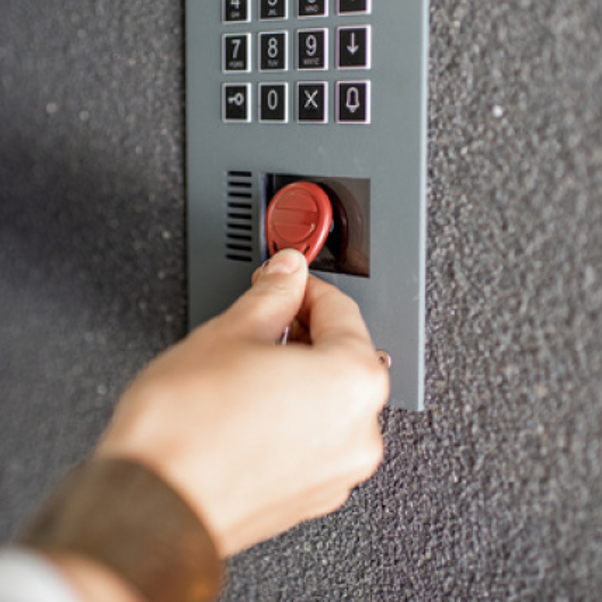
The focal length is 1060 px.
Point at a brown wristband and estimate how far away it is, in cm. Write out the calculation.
Pixel: (131, 531)
Edge pixels: (52, 493), (223, 576)
Size in pixels = √((223 - 52)² + (576 - 493)²) = 190 px
Physical size ≈ 6.2 cm
Distance = focal length · physical size / size in pixels = 1060 · 6.2 / 190 = 34.6 cm
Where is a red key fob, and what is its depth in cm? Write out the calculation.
Pixel: (299, 219)
Edge pixels: (288, 247), (310, 183)
Size in pixels = √((310 - 288)² + (247 - 183)²) = 68 px
Physical size ≈ 3.0 cm
Distance = focal length · physical size / size in pixels = 1060 · 3.0 / 68 = 46.8 cm
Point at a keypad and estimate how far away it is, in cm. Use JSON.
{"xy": [299, 21], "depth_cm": 45.9}
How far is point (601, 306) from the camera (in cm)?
41.7
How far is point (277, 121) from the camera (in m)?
0.471
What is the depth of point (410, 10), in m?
0.434
